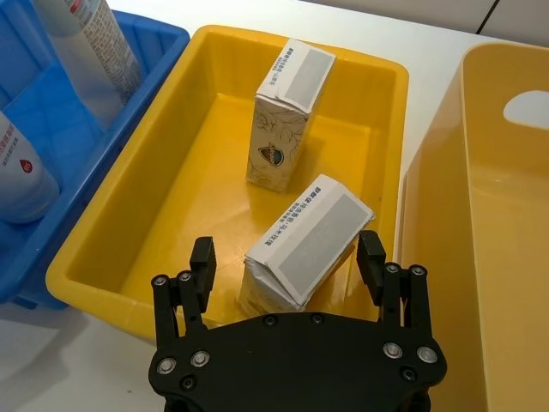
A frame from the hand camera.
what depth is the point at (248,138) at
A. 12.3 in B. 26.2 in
A

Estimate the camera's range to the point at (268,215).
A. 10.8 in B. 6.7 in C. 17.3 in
A

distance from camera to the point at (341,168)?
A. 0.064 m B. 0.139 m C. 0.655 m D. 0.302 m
D

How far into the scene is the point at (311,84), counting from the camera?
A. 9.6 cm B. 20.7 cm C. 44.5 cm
B

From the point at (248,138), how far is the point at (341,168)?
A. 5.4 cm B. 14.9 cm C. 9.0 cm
C

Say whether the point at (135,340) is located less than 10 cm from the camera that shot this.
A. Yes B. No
B

